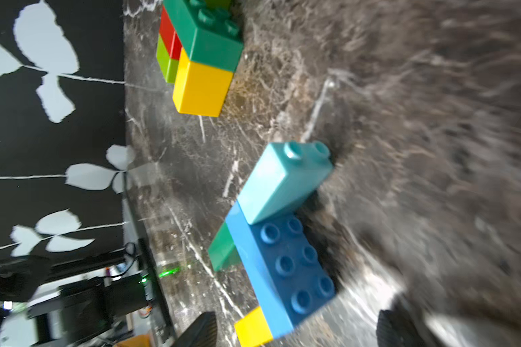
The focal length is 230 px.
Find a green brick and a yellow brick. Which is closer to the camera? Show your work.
Green brick: at (207, 32), depth ≈ 13.3 cm
Yellow brick: at (203, 82), depth ≈ 15.6 cm
Depths: 13.3 < 15.6
Answer: green brick
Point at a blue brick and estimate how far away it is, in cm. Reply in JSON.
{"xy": [292, 286], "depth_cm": 10.6}
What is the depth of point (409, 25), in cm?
8.0
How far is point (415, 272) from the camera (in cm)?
8.8
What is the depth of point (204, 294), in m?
0.258
